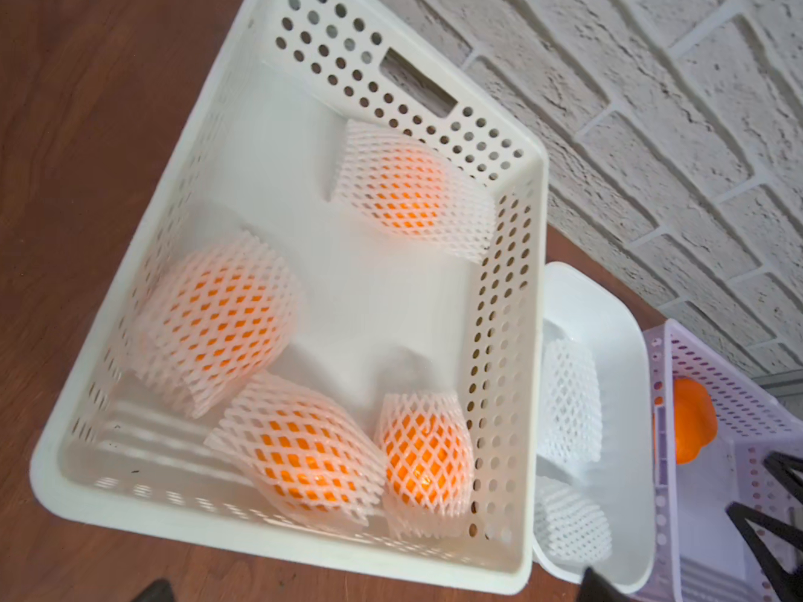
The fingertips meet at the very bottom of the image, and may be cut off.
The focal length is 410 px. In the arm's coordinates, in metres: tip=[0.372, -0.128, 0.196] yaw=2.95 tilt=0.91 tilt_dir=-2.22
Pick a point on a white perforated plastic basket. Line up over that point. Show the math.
White perforated plastic basket: at (284, 543)
Going straight down, the gripper lands at: (266, 548)
Offset right in the image ≈ 0.008 m
Offset up in the image ≈ 0.002 m
Image right, in the arm's axes = (cos(yaw), sin(yaw)) = (cos(2.95), sin(2.95)) = (-0.982, 0.190)
Image up, in the arm's axes = (-sin(yaw), cos(yaw)) = (-0.190, -0.982)
Move = offset right · image right + offset up · image up = 0.008 · (-0.982, 0.190) + 0.002 · (-0.190, -0.982) = (-0.008, 0.000) m
New position = tip + move = (0.372, -0.128) + (-0.008, 0.000) = (0.364, -0.128) m
Distance to move = √((-0.008)² + 0.000²) = 0.008 m
Lined up to begin with (within 0.02 m)? 0.008 < 0.02, so yes
